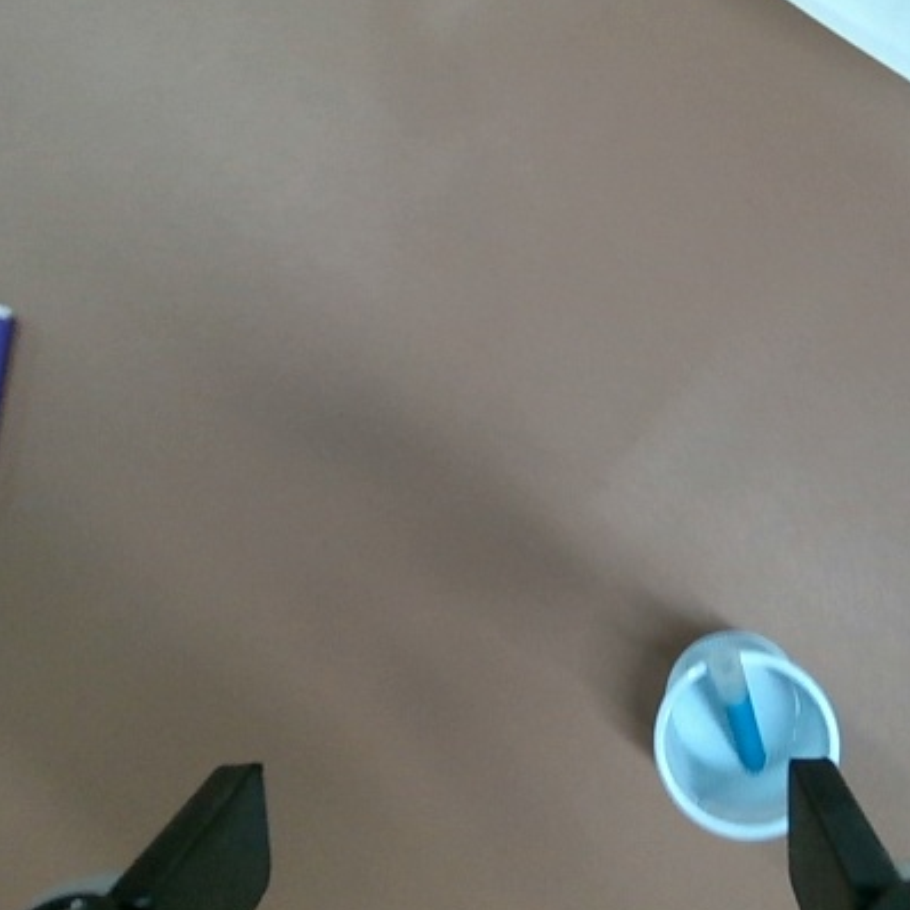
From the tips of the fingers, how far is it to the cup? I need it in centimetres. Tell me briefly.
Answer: Roughly 32.7 cm.
